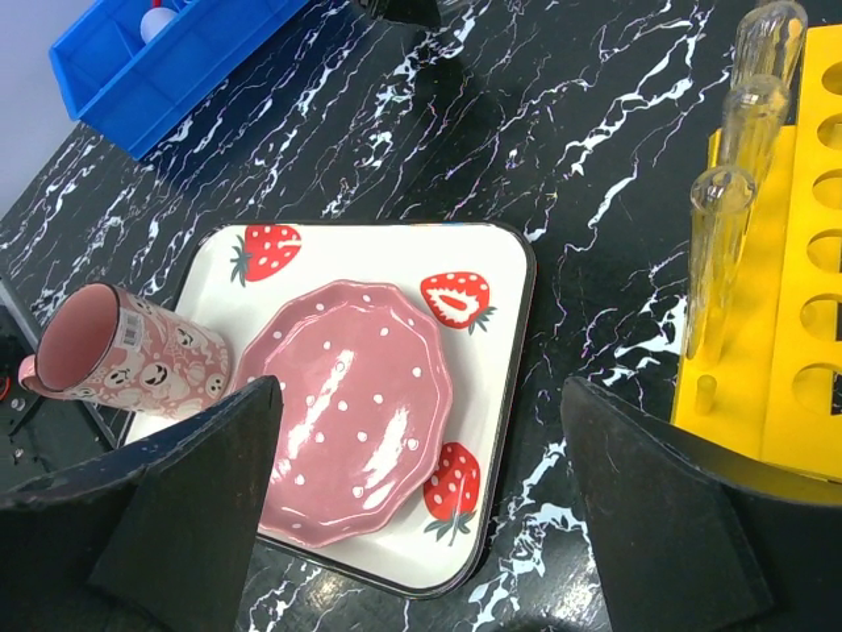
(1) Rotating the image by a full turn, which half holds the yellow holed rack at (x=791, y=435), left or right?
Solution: right
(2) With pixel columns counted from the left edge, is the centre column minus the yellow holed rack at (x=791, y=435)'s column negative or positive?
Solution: negative
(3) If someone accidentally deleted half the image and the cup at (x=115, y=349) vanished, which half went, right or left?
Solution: left
